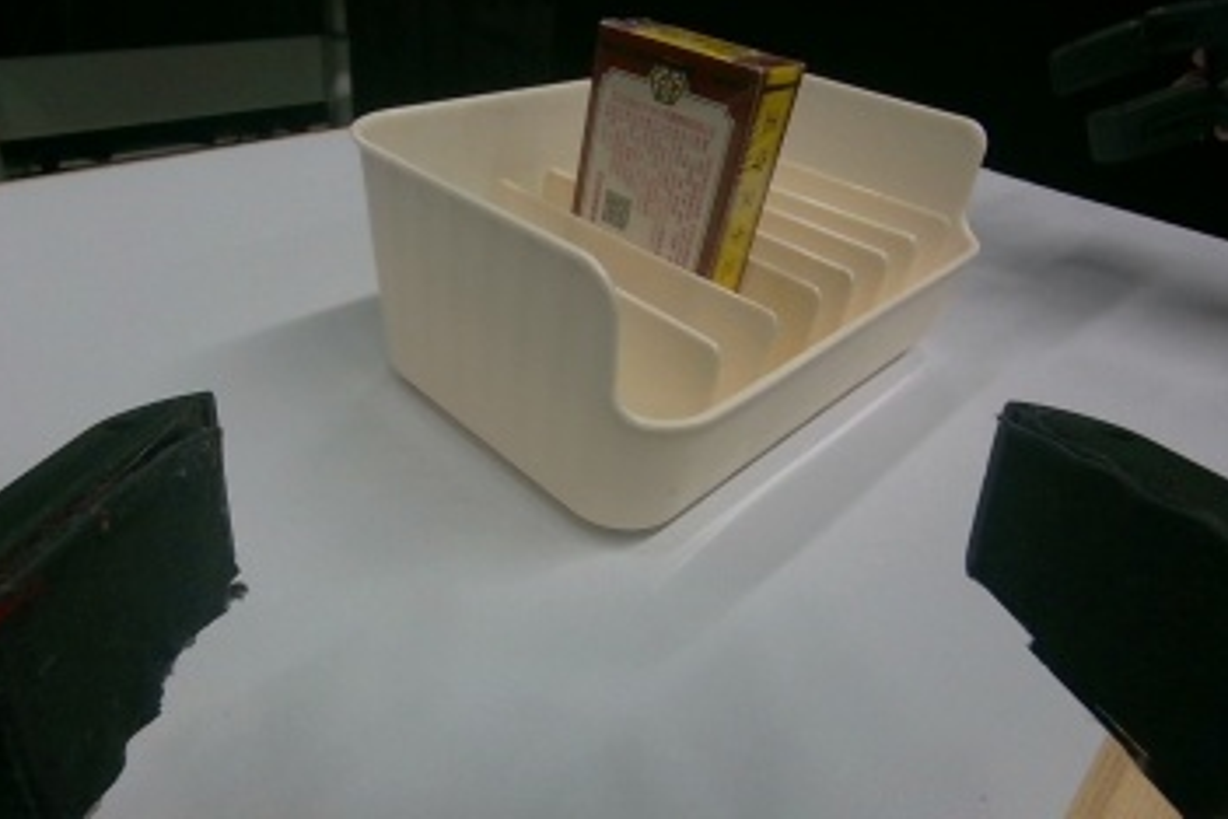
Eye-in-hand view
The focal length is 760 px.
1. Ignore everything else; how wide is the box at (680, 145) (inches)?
Probably around 2.6 inches.
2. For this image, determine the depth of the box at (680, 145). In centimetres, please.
The depth is 23.6 centimetres.
